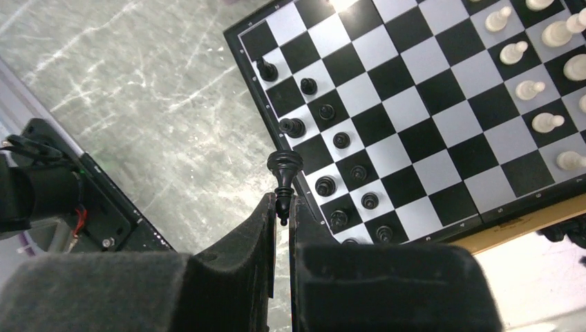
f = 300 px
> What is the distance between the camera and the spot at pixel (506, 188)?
Around 0.257 m
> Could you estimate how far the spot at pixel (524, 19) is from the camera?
Around 0.246 m
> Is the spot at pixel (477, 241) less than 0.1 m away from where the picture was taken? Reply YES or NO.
NO
